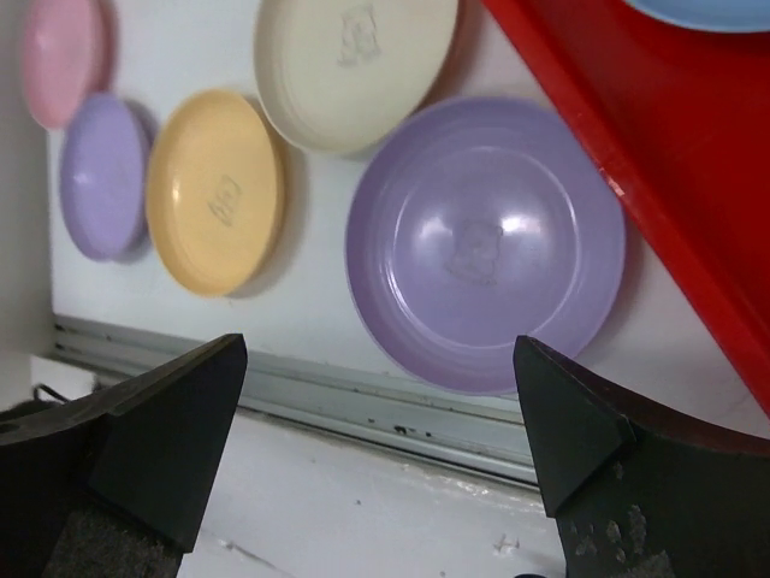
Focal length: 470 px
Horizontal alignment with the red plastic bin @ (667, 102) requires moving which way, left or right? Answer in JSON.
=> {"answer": "right"}
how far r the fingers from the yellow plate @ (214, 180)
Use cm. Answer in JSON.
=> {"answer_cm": 39}
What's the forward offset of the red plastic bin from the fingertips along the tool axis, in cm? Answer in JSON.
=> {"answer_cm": 17}
